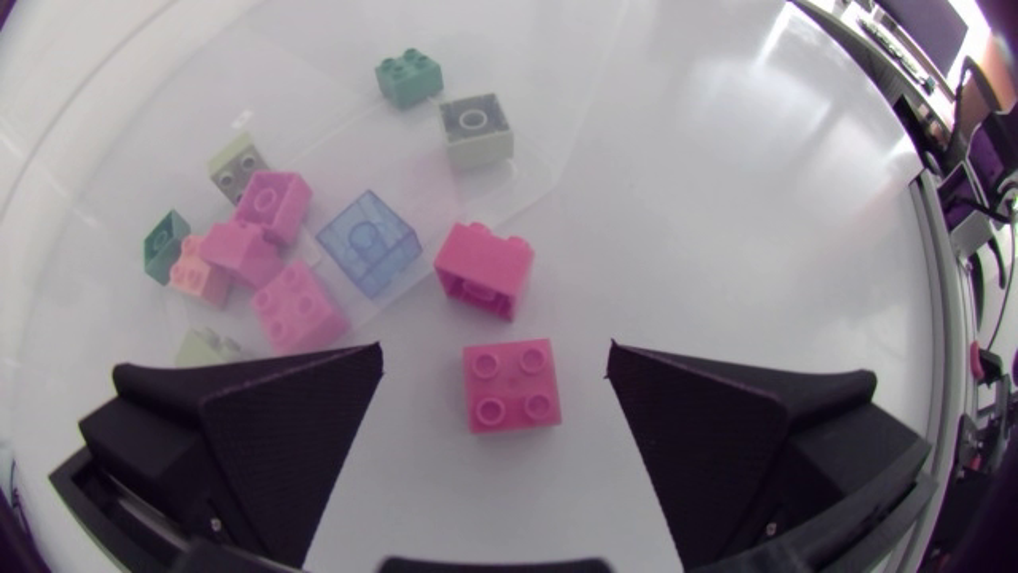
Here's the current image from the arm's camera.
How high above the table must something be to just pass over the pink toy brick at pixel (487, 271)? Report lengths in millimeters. 32 mm
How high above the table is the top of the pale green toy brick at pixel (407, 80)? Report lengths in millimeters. 23 mm
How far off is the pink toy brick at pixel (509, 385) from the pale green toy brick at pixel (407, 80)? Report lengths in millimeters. 178 mm
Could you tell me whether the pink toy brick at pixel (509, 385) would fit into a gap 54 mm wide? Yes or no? yes
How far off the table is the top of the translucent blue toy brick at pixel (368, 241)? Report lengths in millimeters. 25 mm
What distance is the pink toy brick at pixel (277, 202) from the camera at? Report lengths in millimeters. 150 mm
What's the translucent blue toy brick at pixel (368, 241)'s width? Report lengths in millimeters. 32 mm
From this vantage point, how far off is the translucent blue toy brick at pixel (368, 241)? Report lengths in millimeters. 140 mm
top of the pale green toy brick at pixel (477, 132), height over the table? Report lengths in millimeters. 26 mm
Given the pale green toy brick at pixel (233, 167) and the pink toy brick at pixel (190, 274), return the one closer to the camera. the pink toy brick
